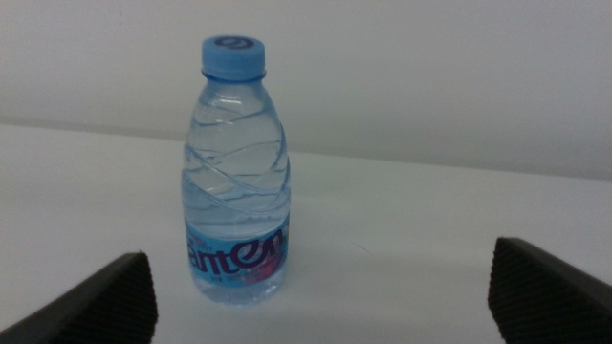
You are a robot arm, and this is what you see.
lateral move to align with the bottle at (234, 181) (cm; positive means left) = 4.2
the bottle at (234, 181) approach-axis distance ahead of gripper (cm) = 10.2
